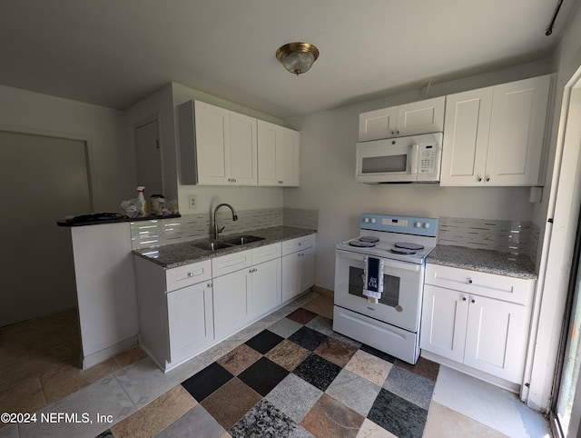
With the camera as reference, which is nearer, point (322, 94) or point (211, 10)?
point (211, 10)

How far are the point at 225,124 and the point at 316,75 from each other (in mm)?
932

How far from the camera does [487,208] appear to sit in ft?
6.93

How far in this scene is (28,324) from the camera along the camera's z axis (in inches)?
99.3

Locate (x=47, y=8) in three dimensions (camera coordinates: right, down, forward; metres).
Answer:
(-1.30, -1.12, 1.32)

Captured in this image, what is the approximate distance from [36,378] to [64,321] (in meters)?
0.94

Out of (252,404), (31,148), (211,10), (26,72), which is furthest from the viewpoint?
(31,148)

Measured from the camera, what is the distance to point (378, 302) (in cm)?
209

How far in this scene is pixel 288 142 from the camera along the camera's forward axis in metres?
3.07

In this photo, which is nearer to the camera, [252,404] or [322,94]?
[252,404]

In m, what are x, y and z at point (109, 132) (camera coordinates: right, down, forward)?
(-2.11, -1.01, 2.87)

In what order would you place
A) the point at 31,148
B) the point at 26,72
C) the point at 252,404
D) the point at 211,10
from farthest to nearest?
the point at 31,148 → the point at 26,72 → the point at 252,404 → the point at 211,10

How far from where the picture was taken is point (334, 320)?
93.4 inches

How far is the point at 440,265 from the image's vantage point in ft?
6.15

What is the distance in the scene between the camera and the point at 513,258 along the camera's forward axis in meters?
1.92

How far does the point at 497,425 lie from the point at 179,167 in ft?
9.79

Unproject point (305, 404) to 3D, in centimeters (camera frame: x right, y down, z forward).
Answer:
(10, 120, 160)

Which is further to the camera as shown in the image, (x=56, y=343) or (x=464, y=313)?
(x=56, y=343)

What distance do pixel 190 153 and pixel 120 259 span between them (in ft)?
3.52

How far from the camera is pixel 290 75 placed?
211 cm

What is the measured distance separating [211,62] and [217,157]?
76cm

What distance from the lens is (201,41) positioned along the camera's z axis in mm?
1618

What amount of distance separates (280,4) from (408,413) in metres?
2.48
